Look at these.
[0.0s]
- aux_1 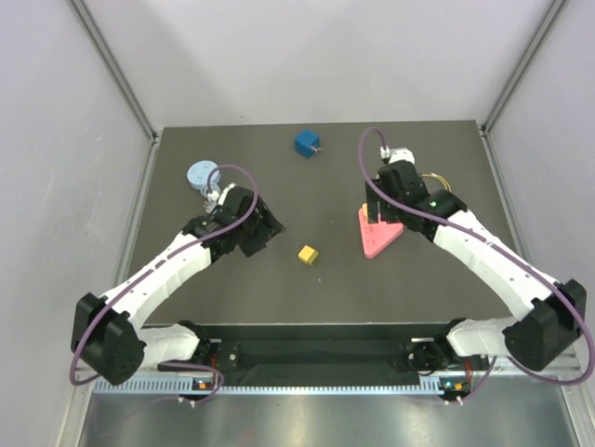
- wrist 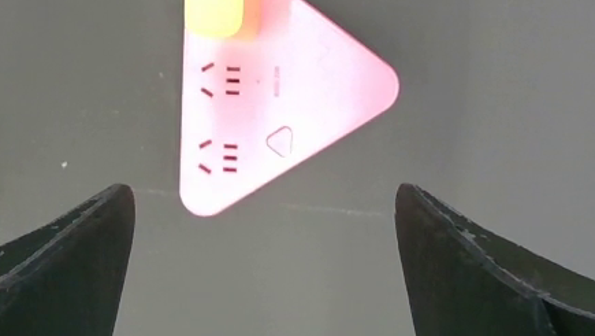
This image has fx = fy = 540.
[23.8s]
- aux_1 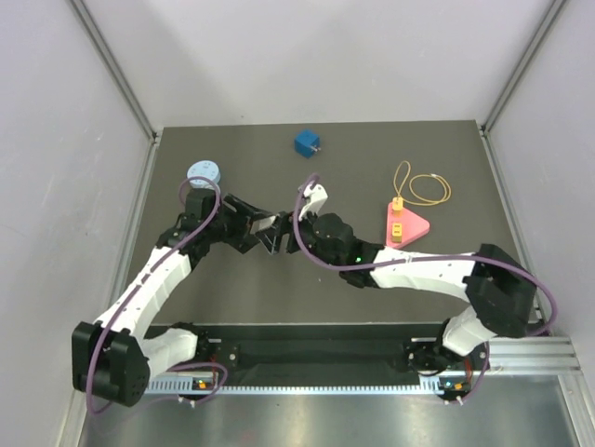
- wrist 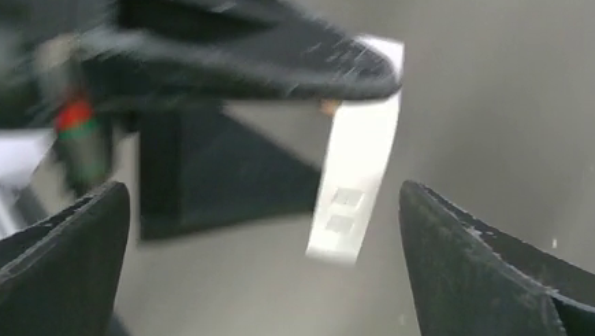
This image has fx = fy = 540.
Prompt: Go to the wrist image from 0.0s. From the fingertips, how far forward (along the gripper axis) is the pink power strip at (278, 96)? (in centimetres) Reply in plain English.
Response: The forward offset of the pink power strip at (278, 96) from the gripper's fingertips along the gripper's axis is 11.3 centimeters.

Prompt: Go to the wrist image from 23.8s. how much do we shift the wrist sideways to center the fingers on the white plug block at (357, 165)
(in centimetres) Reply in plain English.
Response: Compared with the fingertips, the white plug block at (357, 165) sits off to the side by 2.7 centimeters right.

